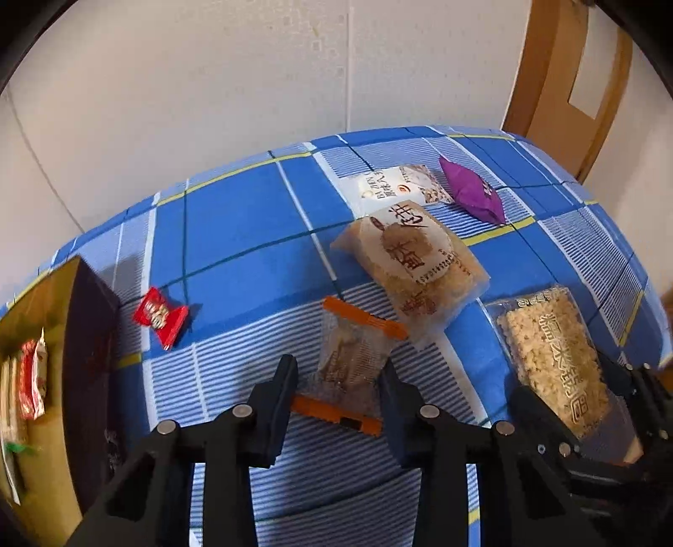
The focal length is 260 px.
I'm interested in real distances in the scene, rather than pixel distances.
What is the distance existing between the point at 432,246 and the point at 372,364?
0.079m

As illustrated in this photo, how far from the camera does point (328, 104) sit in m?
0.257

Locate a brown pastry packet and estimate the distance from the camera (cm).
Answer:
(420, 261), 13.6 cm

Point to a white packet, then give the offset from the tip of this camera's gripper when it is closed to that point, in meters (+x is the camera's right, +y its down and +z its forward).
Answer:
(395, 187), offset (0.049, -0.118, 0.058)

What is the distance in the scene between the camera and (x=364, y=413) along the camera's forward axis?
0.352ft

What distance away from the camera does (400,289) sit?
13.1cm

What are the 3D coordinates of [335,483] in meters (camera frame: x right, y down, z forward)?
(0.001, 0.090, 0.097)

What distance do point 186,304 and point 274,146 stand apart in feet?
0.764

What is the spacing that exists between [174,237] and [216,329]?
0.329 ft

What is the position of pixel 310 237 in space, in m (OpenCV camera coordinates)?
(-0.016, -0.038, 0.175)

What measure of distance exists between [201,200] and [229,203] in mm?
33

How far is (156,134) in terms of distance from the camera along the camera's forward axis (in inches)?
7.58

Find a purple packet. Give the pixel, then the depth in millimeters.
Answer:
(470,189), 164 millimeters

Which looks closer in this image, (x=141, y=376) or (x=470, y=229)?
(x=141, y=376)

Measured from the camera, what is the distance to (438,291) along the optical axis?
13.1 cm

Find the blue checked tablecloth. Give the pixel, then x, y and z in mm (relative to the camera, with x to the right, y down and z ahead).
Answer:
[236, 227], at (-74, -49, 182)

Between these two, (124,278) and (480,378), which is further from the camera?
(124,278)

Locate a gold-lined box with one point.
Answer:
(90,358)

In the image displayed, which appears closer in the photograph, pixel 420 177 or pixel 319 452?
pixel 319 452

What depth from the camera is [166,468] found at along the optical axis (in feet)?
0.150

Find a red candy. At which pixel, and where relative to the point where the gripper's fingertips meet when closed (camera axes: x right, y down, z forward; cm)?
[160, 316], offset (-10.5, -2.1, -0.1)

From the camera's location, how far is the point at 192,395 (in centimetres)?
11.9

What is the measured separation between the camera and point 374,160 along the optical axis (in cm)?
22.6
